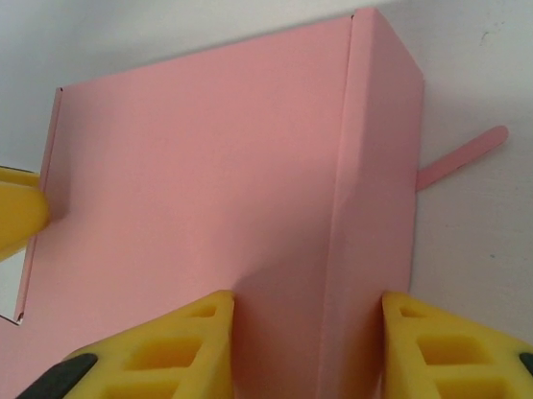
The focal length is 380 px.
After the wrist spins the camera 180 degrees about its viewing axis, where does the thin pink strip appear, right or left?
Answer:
left
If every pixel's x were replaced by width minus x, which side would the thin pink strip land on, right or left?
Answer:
left
